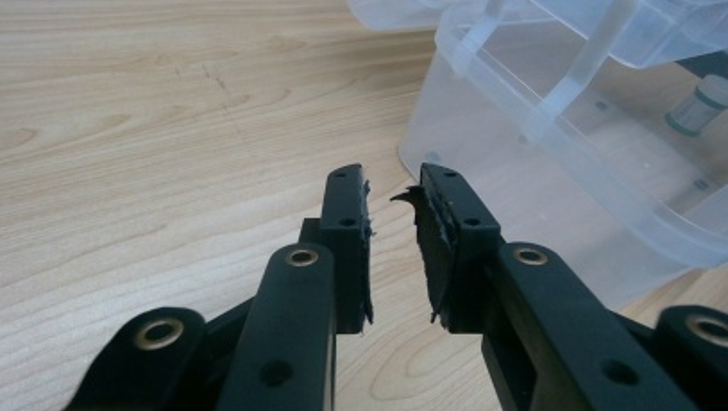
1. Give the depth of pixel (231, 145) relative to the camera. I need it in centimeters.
26.0 centimeters.
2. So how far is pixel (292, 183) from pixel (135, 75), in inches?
5.8 inches.
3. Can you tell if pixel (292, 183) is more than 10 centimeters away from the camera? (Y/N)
Y.
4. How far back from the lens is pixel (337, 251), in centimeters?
8.3 centimeters.
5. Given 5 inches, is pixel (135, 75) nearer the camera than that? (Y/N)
N.
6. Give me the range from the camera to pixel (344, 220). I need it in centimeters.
8.6 centimeters.
